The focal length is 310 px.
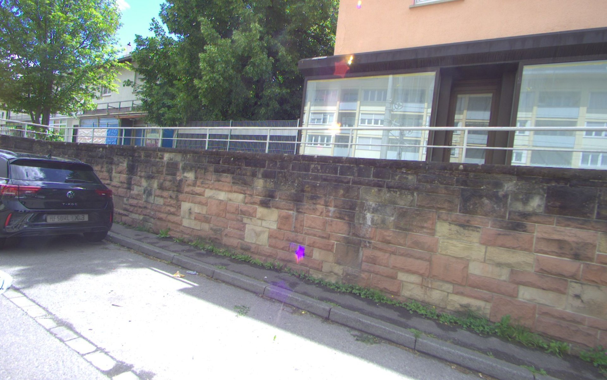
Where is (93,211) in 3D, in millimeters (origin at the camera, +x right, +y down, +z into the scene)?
(-3821, 224, 5645)

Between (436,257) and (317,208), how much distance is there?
5.88 feet

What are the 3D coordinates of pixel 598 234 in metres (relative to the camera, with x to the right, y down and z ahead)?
(2.95, 0.35, 3.13)

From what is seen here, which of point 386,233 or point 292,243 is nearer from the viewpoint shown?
point 386,233

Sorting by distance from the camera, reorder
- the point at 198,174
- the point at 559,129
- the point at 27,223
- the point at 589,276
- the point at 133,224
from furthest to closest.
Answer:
the point at 133,224 → the point at 198,174 → the point at 27,223 → the point at 559,129 → the point at 589,276

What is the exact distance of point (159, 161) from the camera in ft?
22.5

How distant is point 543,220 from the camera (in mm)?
3358

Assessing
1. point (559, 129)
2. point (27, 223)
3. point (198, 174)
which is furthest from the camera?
point (198, 174)

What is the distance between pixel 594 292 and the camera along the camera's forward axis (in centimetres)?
312

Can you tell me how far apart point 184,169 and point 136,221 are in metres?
1.98

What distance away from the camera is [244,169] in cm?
554

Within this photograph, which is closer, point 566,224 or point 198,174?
point 566,224

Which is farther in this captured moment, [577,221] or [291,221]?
[291,221]

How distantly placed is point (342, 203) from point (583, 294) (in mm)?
2808

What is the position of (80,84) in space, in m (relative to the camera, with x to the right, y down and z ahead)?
(-9.93, -4.85, 13.80)

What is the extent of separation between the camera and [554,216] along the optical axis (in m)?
3.31

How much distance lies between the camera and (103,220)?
581 cm

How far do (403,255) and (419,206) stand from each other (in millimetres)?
660

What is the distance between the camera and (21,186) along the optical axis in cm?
474

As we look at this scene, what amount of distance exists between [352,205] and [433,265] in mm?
1297

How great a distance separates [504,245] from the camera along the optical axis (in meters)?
3.55

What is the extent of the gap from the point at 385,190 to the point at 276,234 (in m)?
1.93

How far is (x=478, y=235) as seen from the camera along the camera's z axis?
368 cm
